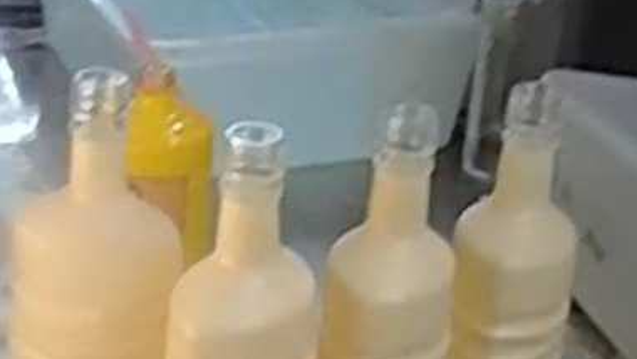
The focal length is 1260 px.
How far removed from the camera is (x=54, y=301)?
27.40 inches

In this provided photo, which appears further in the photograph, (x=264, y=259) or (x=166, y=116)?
(x=166, y=116)

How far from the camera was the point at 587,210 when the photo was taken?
37.08 inches

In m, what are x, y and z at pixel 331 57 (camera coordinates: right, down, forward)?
(0.011, -0.109, 1.132)

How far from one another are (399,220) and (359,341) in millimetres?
68

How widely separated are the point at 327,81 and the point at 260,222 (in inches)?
20.62

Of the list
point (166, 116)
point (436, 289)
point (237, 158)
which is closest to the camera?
point (237, 158)

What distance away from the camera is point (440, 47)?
1169 millimetres

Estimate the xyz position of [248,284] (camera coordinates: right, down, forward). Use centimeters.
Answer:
(-3.5, 5.3, 63.4)

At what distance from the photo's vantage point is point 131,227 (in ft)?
2.260

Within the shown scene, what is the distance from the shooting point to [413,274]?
26.52 inches

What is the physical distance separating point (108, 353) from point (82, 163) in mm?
109

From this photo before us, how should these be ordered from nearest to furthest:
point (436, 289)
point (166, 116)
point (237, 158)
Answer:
point (237, 158)
point (436, 289)
point (166, 116)

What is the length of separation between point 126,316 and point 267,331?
0.109 meters

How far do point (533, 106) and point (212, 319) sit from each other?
0.225m

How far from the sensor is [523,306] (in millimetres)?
707

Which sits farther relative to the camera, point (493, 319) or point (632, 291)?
point (632, 291)

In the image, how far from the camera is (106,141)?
2.244ft

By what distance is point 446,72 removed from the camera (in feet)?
3.885

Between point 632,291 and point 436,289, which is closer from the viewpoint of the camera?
point 436,289

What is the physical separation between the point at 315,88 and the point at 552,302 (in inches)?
18.12

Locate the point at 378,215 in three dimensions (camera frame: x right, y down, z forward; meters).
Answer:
(0.032, 0.019, 0.681)

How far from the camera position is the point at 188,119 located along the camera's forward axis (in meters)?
0.852
